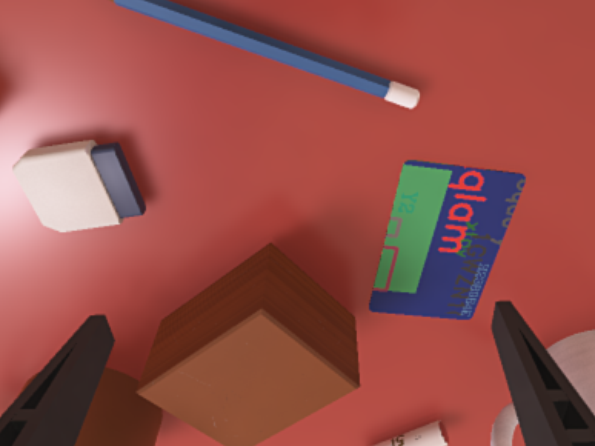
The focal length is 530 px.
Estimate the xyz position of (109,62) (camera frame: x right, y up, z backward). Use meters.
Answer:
(-0.067, 0.058, -0.198)

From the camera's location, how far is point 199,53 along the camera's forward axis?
19.4 cm

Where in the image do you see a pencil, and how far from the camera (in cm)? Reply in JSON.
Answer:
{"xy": [252, 42], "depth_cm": 18.4}

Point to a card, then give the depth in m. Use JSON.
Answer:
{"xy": [443, 239], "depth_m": 0.236}

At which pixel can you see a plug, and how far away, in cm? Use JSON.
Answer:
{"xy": [79, 185], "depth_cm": 21.7}

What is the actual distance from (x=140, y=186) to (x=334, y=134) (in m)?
0.084

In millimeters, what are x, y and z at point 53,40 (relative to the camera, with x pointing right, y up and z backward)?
(-85, 65, -195)

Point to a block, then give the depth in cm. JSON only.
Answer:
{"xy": [252, 352], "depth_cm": 21.7}

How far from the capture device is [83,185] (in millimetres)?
217

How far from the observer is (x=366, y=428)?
0.317 metres

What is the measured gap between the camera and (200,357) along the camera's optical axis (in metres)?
0.219

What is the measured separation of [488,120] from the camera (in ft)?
0.666

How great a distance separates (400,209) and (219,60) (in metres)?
0.096

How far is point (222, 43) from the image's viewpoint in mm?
192

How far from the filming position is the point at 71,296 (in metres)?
0.264

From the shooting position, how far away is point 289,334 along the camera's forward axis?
0.693 ft
